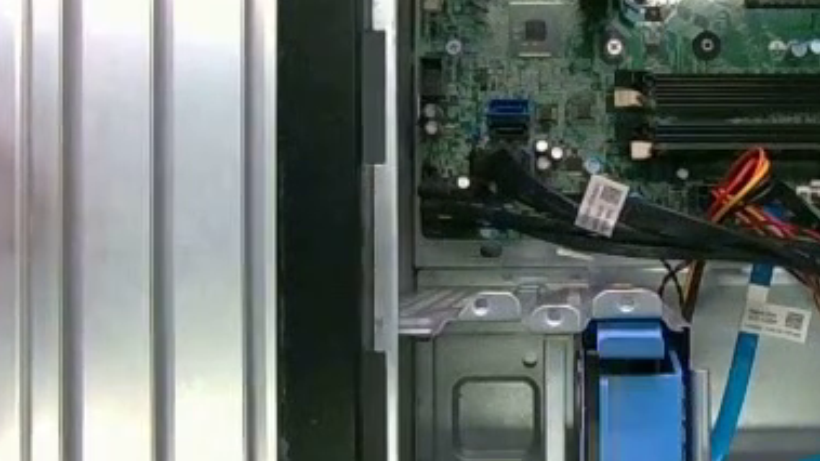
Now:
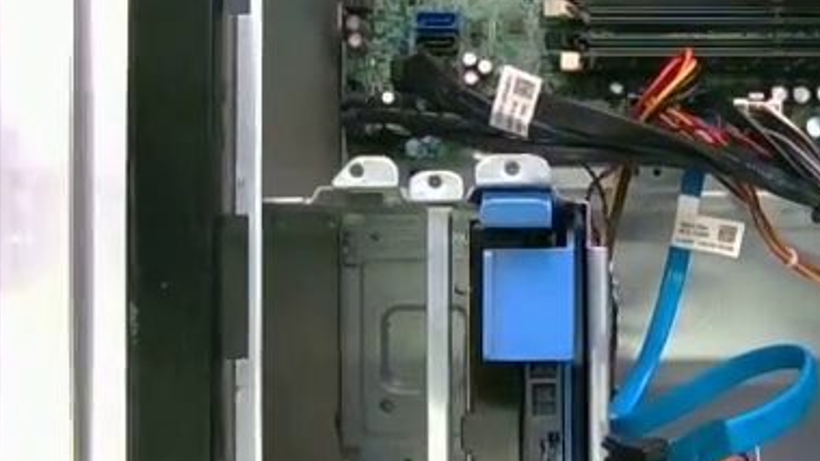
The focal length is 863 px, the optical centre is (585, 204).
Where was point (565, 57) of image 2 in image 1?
[635, 146]
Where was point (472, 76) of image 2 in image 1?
[544, 162]
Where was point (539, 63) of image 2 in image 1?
[606, 147]
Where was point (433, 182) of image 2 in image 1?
[553, 315]
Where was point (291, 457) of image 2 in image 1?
out of view
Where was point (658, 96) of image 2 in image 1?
[734, 197]
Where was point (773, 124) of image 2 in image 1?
out of view
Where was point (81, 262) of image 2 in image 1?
[161, 334]
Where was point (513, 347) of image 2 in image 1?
out of view
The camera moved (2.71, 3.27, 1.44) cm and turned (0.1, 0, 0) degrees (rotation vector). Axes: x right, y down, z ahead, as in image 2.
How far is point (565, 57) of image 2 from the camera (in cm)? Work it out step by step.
Same point in image 1: (635, 146)
Lens distortion: small
Without the rotation = (635, 146) rotated by (-0.1, 0, 0) degrees = (635, 148)
Shift in y = 148 - 57 = 91 px
Pixels from centre = 148 - 204 = -56 px
Depth = (focal length × move down - pixels from centre × move ahead) / shift = (863 × 3.27 - (-56) × 1.44) / 91 = (2822.01 - (-80.64)) / 91 = 2902.65 / 91 = 31.9 cm
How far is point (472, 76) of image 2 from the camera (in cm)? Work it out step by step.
Same point in image 1: (544, 162)
Lens distortion: small
Without the rotation = (544, 162) rotated by (-0.1, 0, 0) degrees = (544, 164)
Shift in y = 164 - 76 = 88 px
Pixels from centre = 164 - 204 = -40 px
Depth = (focal length × move down - pixels from centre × move ahead) / shift = (863 × 3.27 - (-40) × 1.44) / 88 = (2822.01 - (-57.6)) / 88 = 2879.61 / 88 = 32.7 cm
